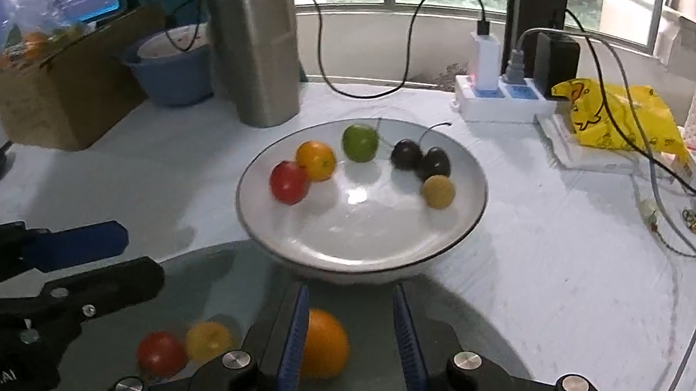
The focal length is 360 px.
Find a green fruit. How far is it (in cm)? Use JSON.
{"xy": [360, 140], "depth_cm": 30.1}
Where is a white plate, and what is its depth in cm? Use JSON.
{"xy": [363, 224], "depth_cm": 25.5}
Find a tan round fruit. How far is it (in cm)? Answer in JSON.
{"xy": [206, 339], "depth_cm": 17.0}
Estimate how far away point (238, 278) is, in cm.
22.9
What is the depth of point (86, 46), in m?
0.339
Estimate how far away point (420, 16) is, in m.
1.647
